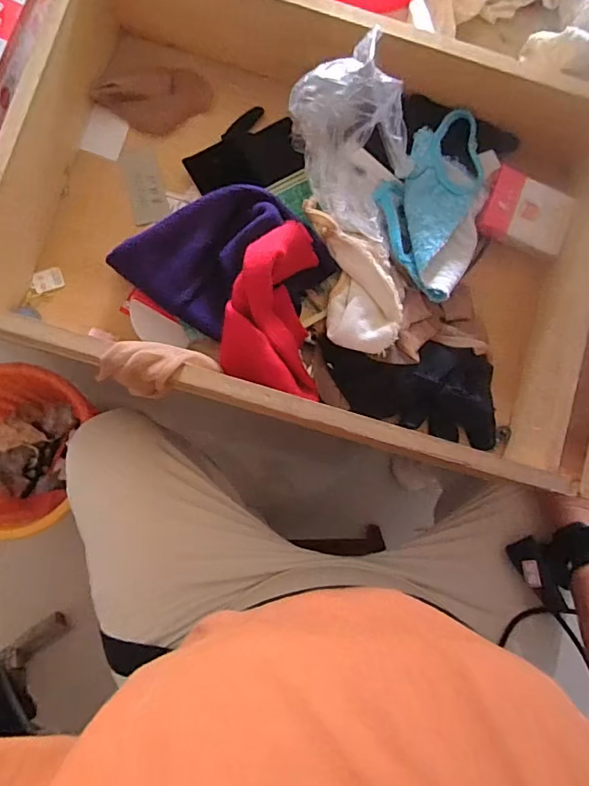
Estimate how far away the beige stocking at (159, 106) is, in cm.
49.4
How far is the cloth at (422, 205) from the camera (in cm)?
46.5
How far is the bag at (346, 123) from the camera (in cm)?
42.5
